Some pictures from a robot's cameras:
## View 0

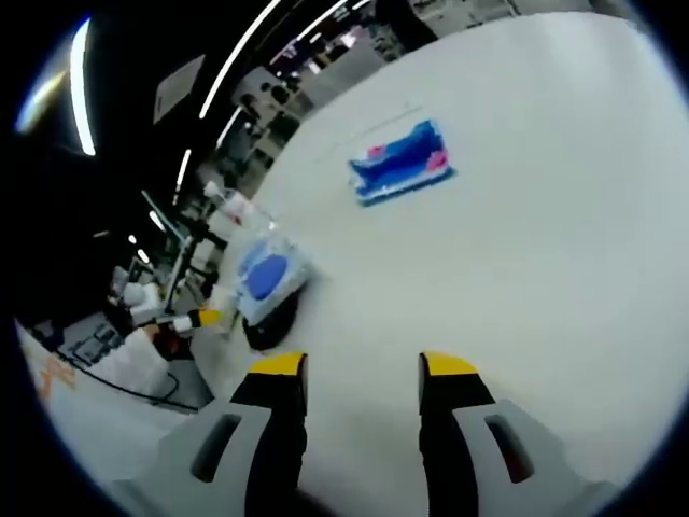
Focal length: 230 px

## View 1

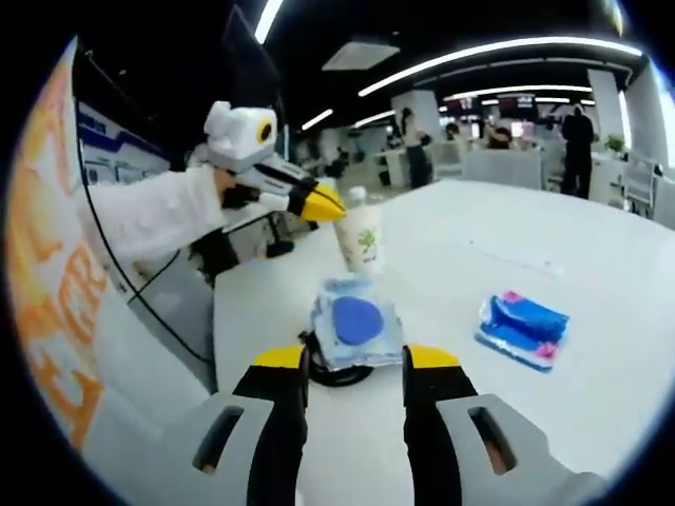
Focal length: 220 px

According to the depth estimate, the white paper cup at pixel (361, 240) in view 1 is 270 mm from the camera.
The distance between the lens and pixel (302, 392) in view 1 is 69 mm.
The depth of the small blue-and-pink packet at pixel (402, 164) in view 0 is 258 mm.
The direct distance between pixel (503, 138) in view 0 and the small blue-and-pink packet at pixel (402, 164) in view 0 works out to 126 mm.
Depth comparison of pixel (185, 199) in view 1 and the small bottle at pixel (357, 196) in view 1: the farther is the small bottle at pixel (357, 196) in view 1.
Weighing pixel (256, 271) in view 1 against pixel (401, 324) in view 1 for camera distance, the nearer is pixel (401, 324) in view 1.
